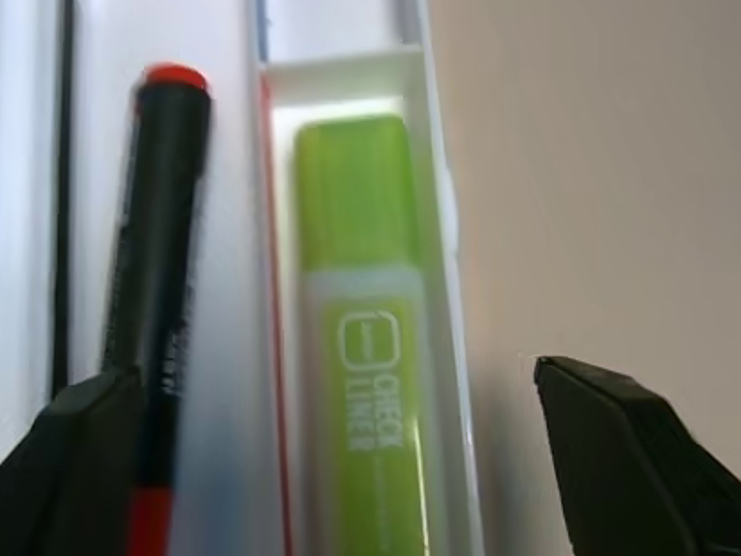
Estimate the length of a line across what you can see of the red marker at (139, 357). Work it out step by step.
Real size ~ 1.5 cm
Edges: (105, 354), (184, 362)
Size in the image = sqrt((184 - 105)**2 + (362 - 354)**2) = 79 px
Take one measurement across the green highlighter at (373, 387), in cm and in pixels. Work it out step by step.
Real size ~ 2.4 cm
Edges: (306, 392), (431, 384)
Size in the image = sqrt((431 - 306)**2 + (392 - 384)**2) = 125 px
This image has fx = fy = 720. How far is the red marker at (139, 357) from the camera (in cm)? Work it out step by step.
Depth = focal length * real size / size in the image = 720 * 1.5 / 79 = 13.7 cm
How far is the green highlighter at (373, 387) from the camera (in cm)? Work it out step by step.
Depth = focal length * real size / size in the image = 720 * 2.4 / 125 = 13.8 cm
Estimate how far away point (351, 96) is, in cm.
16.8
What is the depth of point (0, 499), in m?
0.085
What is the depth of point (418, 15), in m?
0.170
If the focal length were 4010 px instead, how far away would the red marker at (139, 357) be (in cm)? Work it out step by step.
Depth = focal length * real size / size in the image = 4010 * 1.5 / 79 = 76.1 cm
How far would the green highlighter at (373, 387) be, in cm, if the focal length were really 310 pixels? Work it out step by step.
Depth = focal length * real size / size in the image = 310 * 2.4 / 125 = 6.0 cm
